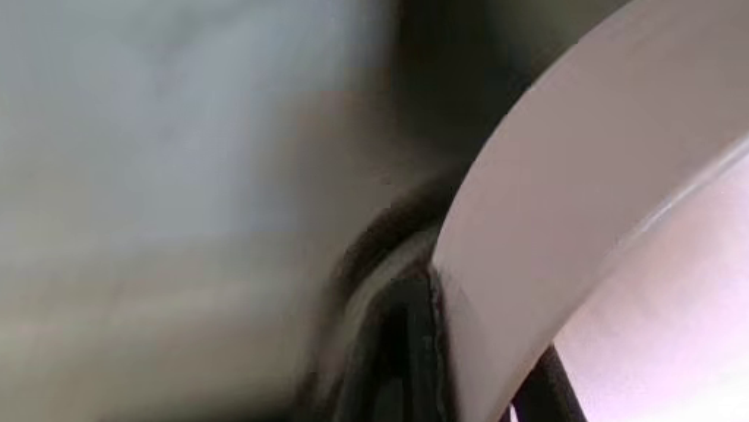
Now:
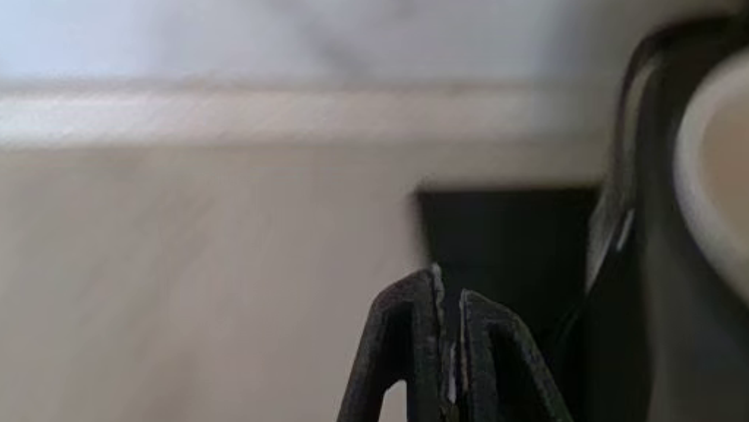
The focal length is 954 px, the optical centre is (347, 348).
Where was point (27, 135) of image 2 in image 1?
out of view
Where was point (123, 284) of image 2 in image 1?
out of view
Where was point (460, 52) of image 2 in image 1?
[119, 227]
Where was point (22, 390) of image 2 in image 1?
out of view
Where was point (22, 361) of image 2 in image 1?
out of view
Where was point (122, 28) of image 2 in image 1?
out of view
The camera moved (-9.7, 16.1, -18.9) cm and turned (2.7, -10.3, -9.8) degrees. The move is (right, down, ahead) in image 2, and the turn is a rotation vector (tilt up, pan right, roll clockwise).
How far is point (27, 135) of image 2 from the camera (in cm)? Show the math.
Match in image 1: out of view, so can't triangulate
Estimated depth ~ 67.2 cm
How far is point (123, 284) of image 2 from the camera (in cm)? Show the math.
Match in image 1: out of view, so can't triangulate
Estimated depth ~ 60.2 cm
